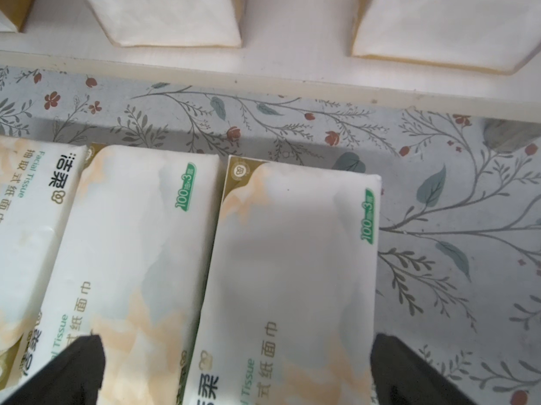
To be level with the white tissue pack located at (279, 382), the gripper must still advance 2.0 cm.
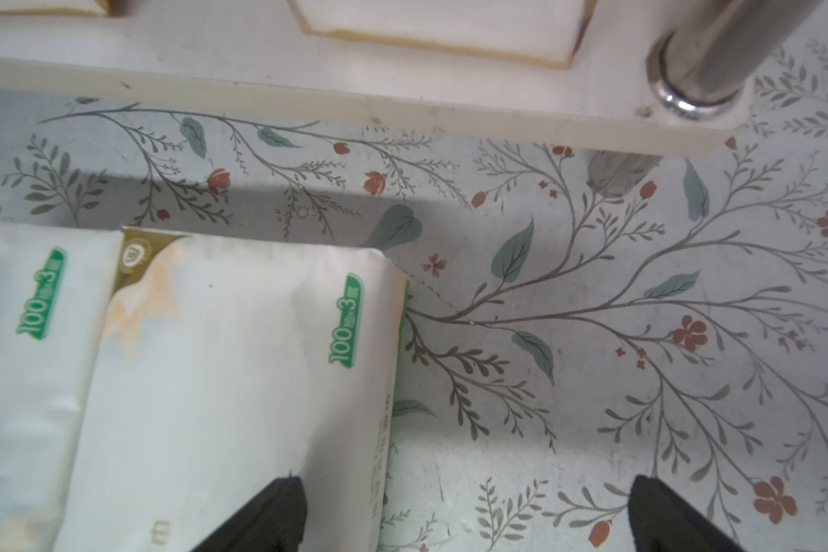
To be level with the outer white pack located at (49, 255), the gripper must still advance 4.7 cm.
